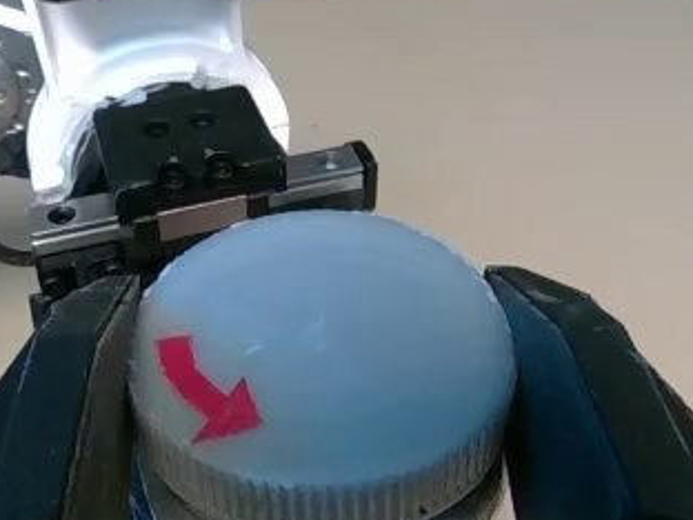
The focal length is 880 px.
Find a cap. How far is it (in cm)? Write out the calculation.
Position in the image: (323, 383)
Edge pixels: (129, 376), (514, 376)
Size in pixels = 514 - 129 = 385 px
Actual size ≈ 4.9 cm
Distance from the camera = focal length * actual size / size in pixels = 880 * 4.9 / 385 = 11.2 cm
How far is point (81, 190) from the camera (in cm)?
21.7
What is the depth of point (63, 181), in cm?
22.1
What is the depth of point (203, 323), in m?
0.12
